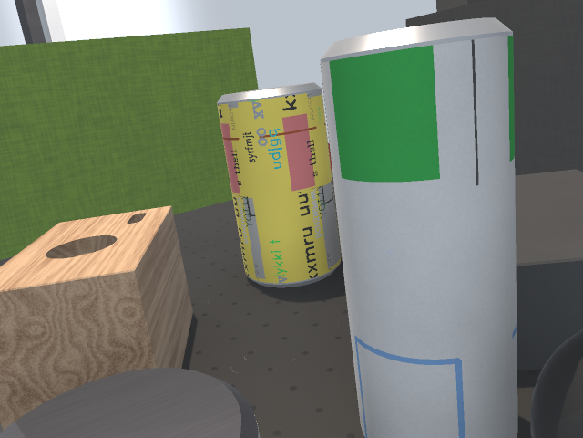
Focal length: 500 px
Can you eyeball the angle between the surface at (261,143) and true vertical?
0 deg
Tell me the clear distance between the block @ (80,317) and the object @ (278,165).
4.5 cm
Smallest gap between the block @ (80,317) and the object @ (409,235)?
7.7 cm
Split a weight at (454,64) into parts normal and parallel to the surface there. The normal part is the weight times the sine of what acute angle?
0 deg
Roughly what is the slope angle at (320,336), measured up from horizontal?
0 deg
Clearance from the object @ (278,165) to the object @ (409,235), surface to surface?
11.9 cm
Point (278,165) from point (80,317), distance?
14.4 cm
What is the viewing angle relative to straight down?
75 deg
